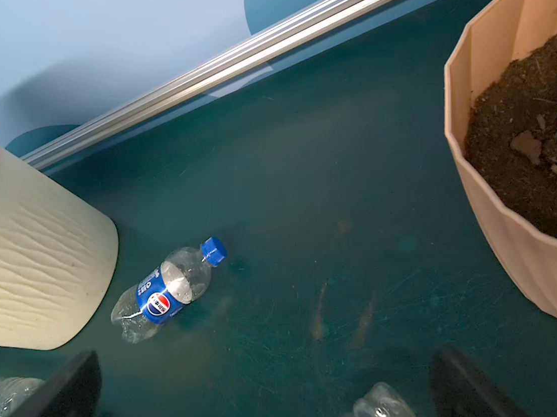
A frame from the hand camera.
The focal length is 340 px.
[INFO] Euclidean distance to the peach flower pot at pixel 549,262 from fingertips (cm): 15.0
